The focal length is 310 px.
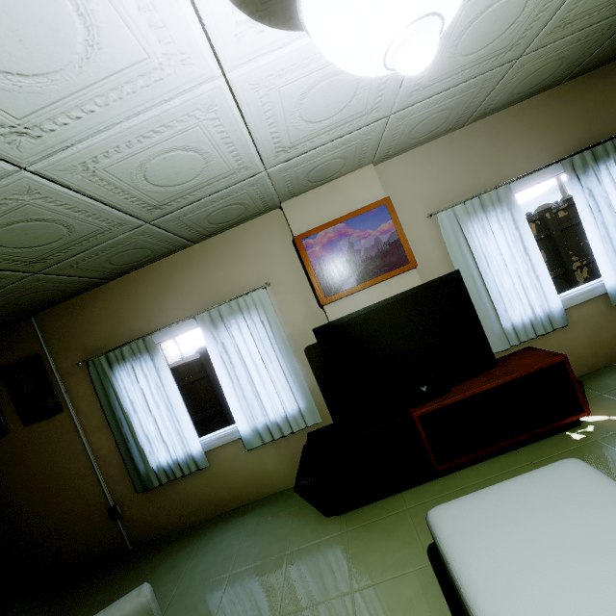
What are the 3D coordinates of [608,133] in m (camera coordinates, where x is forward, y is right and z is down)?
(3.07, 3.00, -1.74)

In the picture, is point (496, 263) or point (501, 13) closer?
point (501, 13)

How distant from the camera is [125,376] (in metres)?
3.31

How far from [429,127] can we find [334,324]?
1993 mm

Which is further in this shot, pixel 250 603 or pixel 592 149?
pixel 592 149

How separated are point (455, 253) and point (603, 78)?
7.36 feet

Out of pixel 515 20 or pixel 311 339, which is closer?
pixel 515 20

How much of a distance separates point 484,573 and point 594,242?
3.24 m

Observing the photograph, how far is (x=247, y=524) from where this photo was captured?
9.83 ft

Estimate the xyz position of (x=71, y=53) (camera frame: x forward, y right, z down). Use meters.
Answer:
(1.01, -0.78, -0.84)

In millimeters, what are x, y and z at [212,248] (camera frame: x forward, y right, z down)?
(3293, -1024, -633)

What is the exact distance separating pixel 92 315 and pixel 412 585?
3696 millimetres

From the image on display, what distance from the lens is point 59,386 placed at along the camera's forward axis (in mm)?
3418

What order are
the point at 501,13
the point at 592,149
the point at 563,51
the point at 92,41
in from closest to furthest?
the point at 92,41 → the point at 501,13 → the point at 563,51 → the point at 592,149

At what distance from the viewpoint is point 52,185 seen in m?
1.57

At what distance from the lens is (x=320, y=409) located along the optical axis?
3.29 meters

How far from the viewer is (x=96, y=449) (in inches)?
135

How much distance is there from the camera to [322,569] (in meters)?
2.15

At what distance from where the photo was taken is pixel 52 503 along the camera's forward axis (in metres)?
3.46

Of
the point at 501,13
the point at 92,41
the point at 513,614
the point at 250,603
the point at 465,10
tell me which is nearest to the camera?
the point at 92,41

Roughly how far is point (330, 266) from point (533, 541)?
237cm

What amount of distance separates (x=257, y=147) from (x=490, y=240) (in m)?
2.46

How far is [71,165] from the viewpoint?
1485 mm
